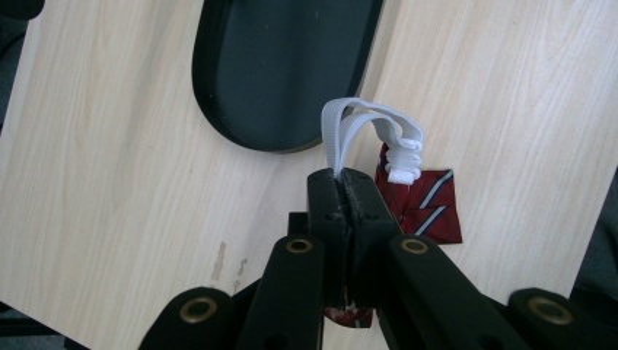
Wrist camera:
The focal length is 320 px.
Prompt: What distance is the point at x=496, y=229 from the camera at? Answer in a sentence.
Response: The estimated depth of the point at x=496, y=229 from the camera is 25.6 cm.

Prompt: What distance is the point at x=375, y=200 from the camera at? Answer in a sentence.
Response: The estimated depth of the point at x=375, y=200 from the camera is 8.9 cm.

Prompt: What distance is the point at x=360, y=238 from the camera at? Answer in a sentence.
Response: The estimated depth of the point at x=360, y=238 from the camera is 7.9 cm.

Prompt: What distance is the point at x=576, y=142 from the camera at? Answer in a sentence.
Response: The estimated depth of the point at x=576, y=142 from the camera is 24.4 cm.

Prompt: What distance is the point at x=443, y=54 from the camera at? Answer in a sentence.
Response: The estimated depth of the point at x=443, y=54 from the camera is 26.4 cm.

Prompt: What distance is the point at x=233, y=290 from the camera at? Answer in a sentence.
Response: The estimated depth of the point at x=233, y=290 from the camera is 30.6 cm.

